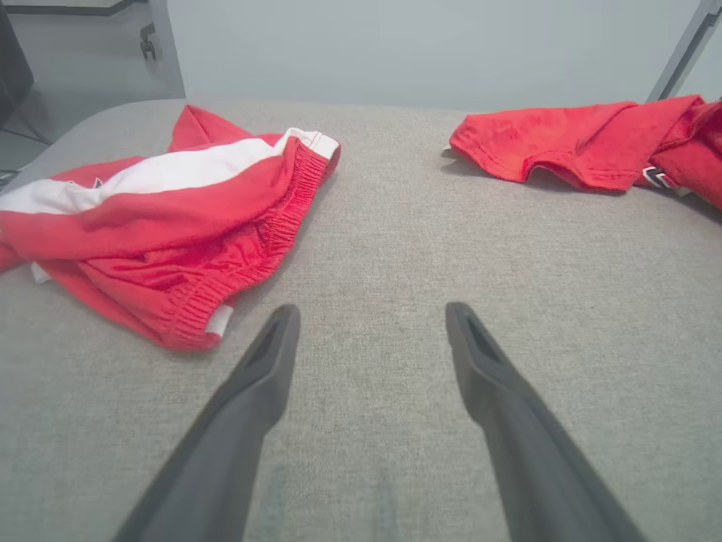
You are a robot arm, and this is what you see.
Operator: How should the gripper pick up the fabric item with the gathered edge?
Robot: Pinch a raised fold of the cloth gently and lift slowly so it doesn't snag or slip.
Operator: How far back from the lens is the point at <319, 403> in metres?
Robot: 0.182 meters.
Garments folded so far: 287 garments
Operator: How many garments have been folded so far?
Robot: 287 garments
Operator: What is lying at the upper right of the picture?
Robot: A crumpled piece of red clothing
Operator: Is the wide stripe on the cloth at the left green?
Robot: No, it's white.
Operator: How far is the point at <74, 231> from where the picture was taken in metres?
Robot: 0.202 meters.
